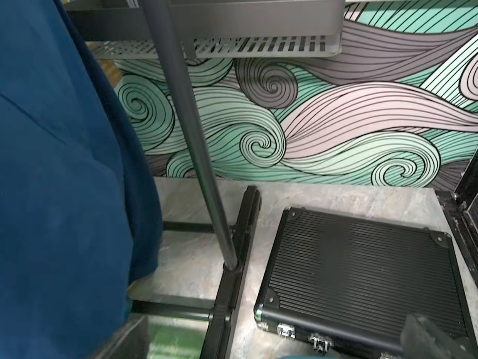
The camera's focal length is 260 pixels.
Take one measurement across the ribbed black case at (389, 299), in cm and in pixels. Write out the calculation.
Physical size: about 29.2 cm
Opposite edges: (263, 278), (468, 313)
Size in pixels = sqrt((468 - 263)^2 + (313 - 278)^2) = 208 px
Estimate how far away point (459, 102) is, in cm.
48.3
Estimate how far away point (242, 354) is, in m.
0.40
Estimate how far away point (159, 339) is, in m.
0.42
